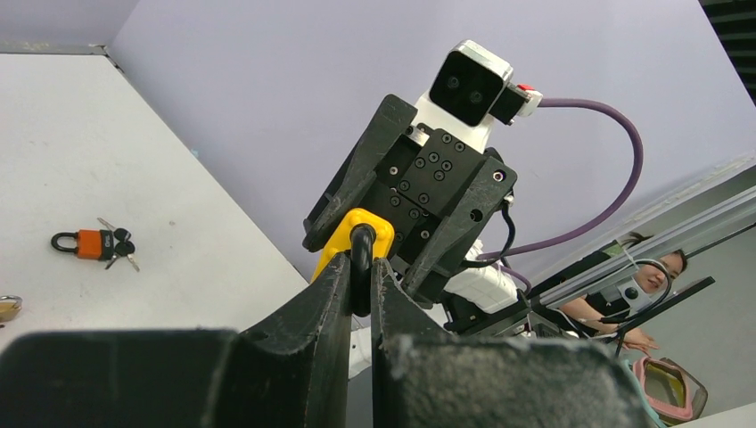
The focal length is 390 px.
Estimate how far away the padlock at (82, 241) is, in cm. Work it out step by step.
Physical span: about 4.3 cm
Opposite edges: (82, 258), (83, 229)
Apparent span = sqrt((83 - 82)^2 + (258 - 229)^2) = 29 px
Depth = focal length * physical span / apparent span = 390 * 4.3 / 29 = 57.8 cm
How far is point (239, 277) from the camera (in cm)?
76.8
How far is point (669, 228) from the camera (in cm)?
72.6
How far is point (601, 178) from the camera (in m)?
0.794
